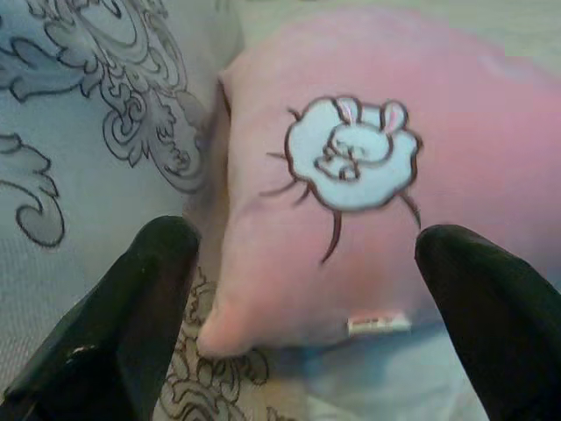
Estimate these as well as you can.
The scene depth at the spot at pixel (371, 391) is 22.7 cm.
The spot at pixel (286, 123) is at a depth of 23.9 cm.
Looking through the camera, the spot at pixel (281, 140) is about 23.1 cm away.
From the look of it, the spot at pixel (368, 149) is 21.1 cm from the camera.
